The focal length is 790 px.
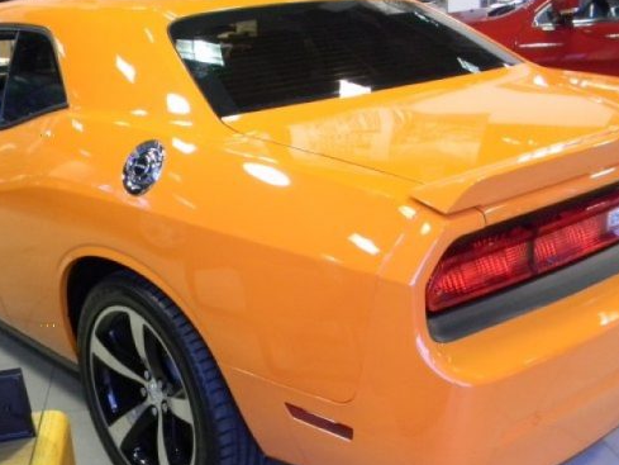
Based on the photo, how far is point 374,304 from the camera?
1.38 meters

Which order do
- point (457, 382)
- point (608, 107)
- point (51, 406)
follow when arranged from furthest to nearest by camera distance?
1. point (51, 406)
2. point (608, 107)
3. point (457, 382)

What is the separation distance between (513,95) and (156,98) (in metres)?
0.94

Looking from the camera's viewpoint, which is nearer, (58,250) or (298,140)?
(298,140)

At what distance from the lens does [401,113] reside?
194 cm

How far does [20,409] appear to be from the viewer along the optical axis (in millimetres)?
1179

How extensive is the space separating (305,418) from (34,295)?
3.71 feet

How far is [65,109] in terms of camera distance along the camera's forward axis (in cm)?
218

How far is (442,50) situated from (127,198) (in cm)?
119

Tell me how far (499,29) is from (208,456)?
3.36 m

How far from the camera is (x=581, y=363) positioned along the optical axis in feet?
4.97

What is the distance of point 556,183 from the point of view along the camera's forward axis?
1.52m

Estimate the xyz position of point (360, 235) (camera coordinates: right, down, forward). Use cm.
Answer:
(9, 1, 142)

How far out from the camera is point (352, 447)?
5.02ft

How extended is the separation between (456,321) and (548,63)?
129 inches

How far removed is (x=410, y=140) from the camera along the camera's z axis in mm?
1703

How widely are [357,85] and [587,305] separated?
3.03ft

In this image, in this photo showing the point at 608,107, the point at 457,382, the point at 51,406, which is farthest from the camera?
the point at 51,406

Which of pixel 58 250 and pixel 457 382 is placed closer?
pixel 457 382

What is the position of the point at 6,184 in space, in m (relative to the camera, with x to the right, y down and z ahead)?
(-0.88, -0.14, 2.29)

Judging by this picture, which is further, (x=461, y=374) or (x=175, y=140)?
(x=175, y=140)

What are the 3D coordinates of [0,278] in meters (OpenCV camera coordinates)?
(-0.99, 0.15, 2.49)

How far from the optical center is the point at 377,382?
55.9 inches
